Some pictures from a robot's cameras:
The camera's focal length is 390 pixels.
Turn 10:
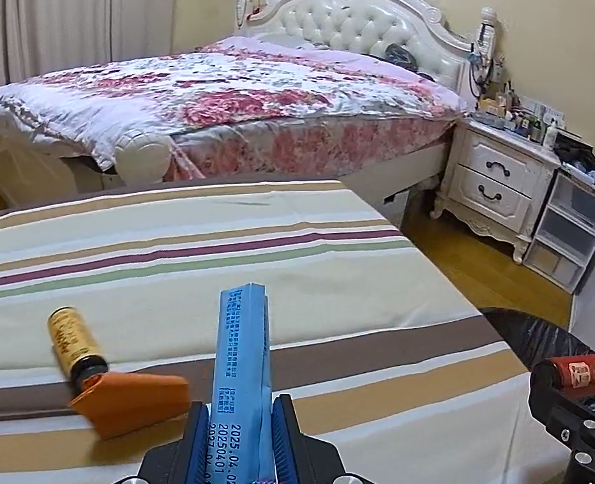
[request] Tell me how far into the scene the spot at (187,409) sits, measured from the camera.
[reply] About 0.18 metres
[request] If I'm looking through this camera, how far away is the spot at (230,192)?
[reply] About 0.41 metres
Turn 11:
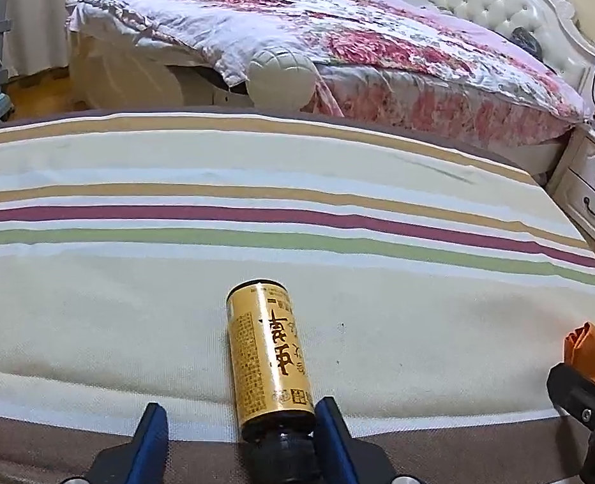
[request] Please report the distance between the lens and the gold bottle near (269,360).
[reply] About 0.11 metres
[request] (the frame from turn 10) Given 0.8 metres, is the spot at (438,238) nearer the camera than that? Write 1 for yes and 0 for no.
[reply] 0
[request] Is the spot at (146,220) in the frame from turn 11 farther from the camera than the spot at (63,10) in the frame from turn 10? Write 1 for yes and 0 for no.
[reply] 0
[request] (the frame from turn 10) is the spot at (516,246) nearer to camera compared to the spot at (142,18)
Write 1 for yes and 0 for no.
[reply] 1
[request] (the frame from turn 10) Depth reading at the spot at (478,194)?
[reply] About 1.78 metres
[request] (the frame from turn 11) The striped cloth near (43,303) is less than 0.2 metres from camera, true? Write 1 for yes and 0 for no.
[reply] 1
